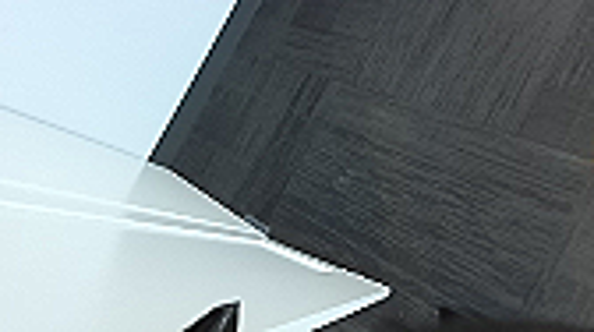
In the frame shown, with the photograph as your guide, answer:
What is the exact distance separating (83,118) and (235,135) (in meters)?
0.481

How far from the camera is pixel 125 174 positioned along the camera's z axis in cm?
78.3

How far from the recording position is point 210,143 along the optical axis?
115.3cm

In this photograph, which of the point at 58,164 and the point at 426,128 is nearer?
the point at 58,164

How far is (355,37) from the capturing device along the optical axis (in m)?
1.001

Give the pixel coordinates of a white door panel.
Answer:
(107, 256)

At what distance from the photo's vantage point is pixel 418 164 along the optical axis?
806mm

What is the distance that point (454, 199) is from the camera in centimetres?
74.8

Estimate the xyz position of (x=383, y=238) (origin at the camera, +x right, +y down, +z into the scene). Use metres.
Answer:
(0.245, 0.180, 0.795)

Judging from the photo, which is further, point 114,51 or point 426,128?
point 114,51

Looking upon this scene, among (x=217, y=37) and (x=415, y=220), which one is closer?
(x=415, y=220)

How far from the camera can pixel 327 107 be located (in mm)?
974

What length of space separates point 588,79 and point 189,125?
1200 mm

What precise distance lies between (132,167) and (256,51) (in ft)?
2.029

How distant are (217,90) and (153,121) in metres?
0.269

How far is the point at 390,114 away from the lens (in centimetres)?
87.7

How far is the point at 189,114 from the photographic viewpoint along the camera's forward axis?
122.5 cm

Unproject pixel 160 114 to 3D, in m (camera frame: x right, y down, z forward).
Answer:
(-0.486, -0.206, 1.173)
